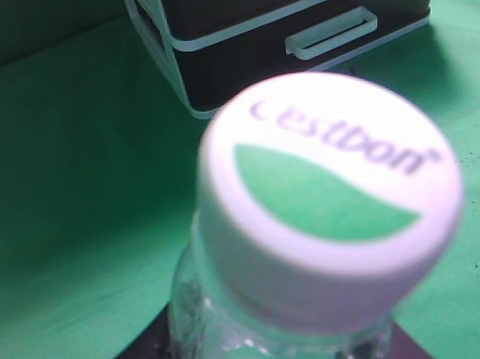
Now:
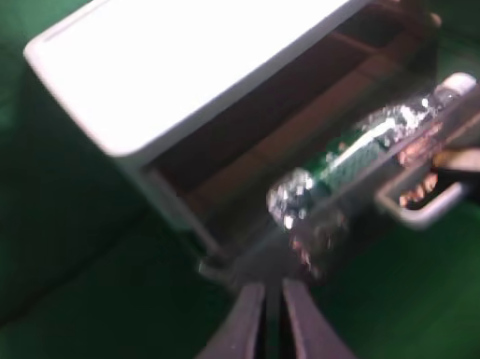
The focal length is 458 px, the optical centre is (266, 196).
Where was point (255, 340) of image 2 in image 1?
on the gripper
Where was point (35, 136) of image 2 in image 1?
out of view
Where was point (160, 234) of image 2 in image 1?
[118, 54]
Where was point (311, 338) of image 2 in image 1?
on the gripper
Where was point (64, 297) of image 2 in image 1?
out of view
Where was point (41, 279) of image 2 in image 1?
out of view
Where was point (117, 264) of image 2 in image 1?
[64, 71]
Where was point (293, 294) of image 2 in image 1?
on the gripper
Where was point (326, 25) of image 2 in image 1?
out of view
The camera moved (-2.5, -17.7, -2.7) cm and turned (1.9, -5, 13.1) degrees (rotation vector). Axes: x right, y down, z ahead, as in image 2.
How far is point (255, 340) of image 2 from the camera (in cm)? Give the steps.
Match in image 1: it moves with the camera, so can't triangulate
Depth ~ 8.7 cm
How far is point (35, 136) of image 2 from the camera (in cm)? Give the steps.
Match in image 1: out of view, so can't triangulate
Depth ~ 52.6 cm
